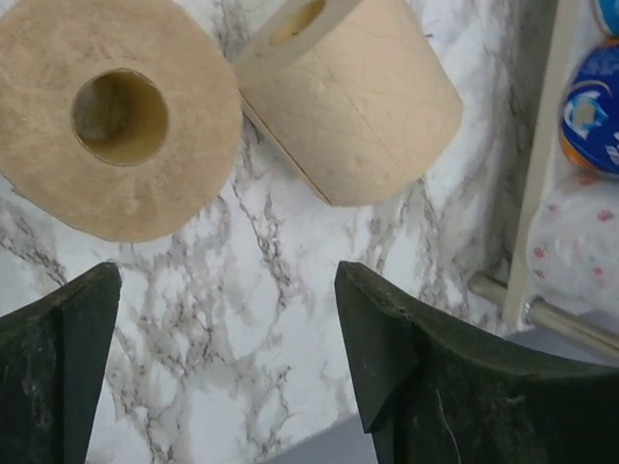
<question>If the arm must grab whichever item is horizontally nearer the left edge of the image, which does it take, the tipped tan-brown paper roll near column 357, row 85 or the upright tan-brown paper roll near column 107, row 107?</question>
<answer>the upright tan-brown paper roll</answer>
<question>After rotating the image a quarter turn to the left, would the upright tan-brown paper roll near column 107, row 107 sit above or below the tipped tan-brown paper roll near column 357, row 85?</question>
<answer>below</answer>
